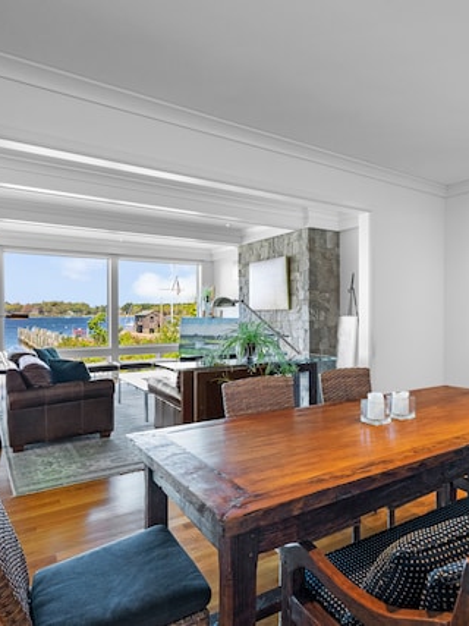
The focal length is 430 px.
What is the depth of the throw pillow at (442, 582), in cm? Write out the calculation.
Edges: (465, 558), (425, 609)
Physical size ≈ 15.0 cm
Size in pixels = sqrt((465 - 425)^2 + (609 - 558)^2) = 65 px
Depth = focal length * physical size / size in pixels = 430 * 15.0 / 65 = 99.2 cm
